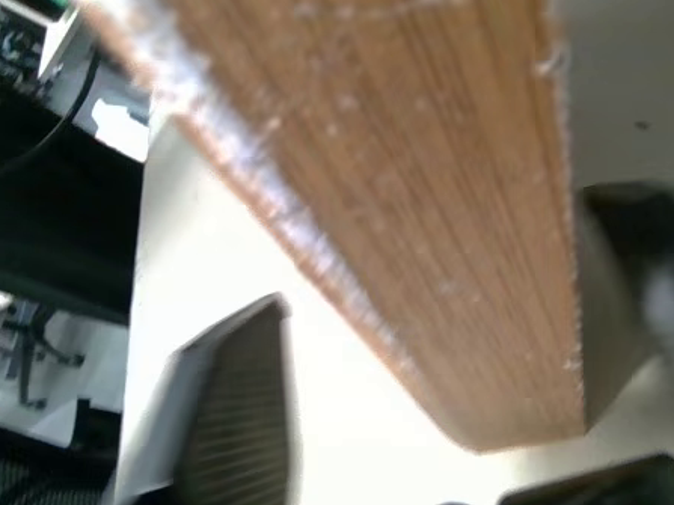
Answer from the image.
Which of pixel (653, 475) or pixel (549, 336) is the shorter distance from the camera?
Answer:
Pixel (653, 475).
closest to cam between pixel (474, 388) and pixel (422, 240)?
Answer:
Pixel (422, 240).
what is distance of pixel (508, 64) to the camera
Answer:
48 mm.
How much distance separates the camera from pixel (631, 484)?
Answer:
51 mm.
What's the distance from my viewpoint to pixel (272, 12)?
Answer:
46 mm.
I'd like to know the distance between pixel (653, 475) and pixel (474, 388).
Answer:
44 mm.
